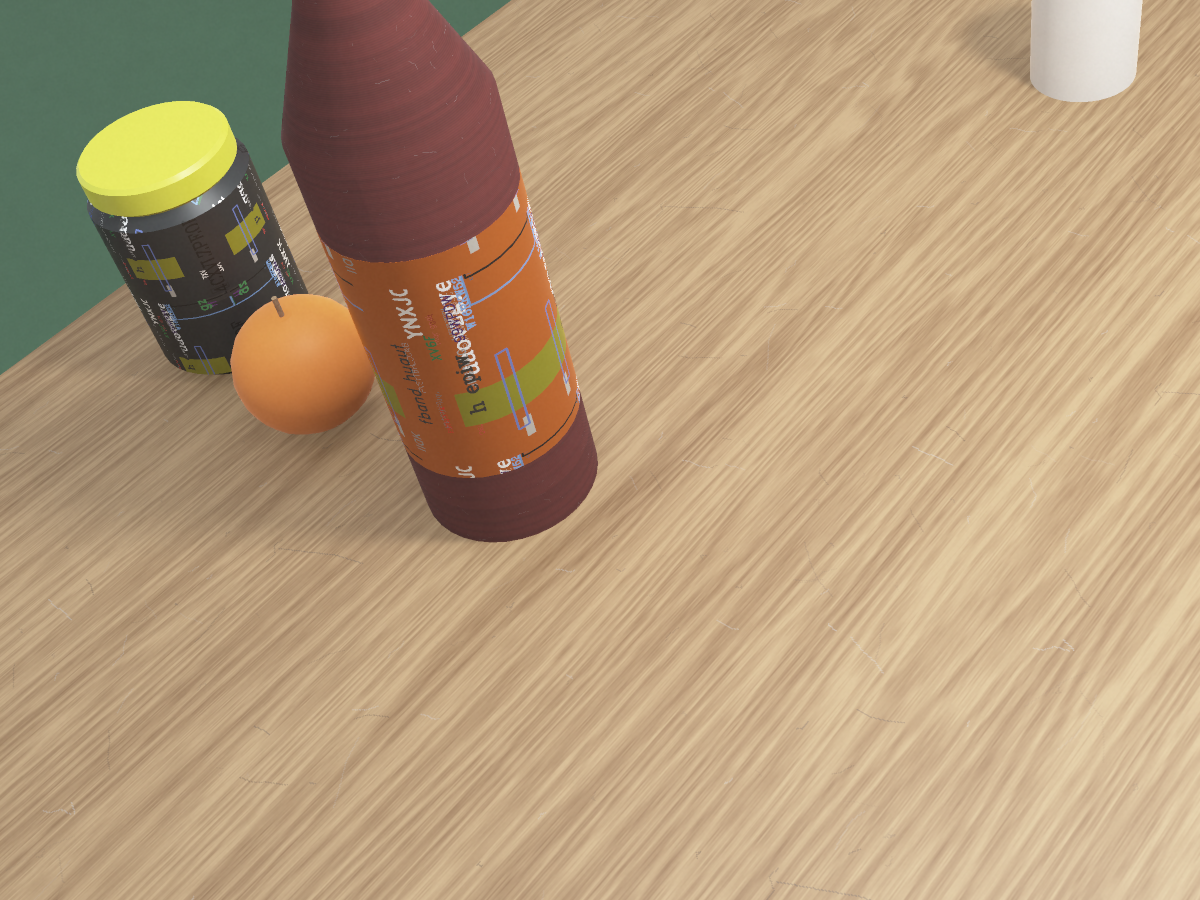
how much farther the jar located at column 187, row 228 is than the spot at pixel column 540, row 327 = 3.9 in.
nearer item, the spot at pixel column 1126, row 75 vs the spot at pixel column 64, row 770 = The spot at pixel column 64, row 770.
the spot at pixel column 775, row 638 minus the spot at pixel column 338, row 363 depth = -3.5 in.
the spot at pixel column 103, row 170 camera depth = 25.6 in.
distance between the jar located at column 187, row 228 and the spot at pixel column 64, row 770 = 9.4 in.
